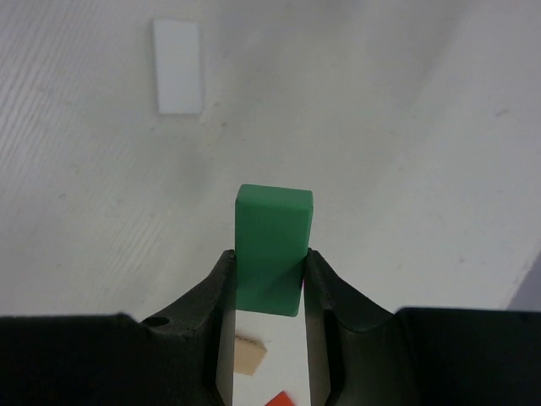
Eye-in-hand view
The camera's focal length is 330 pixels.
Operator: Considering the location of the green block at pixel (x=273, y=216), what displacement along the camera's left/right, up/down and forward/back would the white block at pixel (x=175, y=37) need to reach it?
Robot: right: 6.4cm, down: 11.2cm and back: 9.0cm
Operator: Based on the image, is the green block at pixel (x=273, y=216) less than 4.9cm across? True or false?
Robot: true
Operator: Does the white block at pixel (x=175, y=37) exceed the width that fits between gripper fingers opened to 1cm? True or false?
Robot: true
